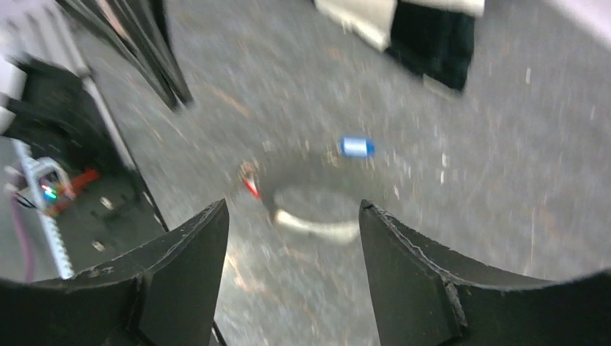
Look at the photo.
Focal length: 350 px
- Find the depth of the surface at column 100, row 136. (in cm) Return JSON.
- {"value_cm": 43.9}
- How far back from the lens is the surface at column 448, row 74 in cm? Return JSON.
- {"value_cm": 49.8}
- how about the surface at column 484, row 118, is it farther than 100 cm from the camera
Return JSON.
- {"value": false}
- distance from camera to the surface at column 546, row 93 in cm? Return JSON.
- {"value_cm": 50.7}
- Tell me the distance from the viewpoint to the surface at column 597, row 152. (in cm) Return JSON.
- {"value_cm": 47.1}
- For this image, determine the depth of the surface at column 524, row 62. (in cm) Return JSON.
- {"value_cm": 53.0}
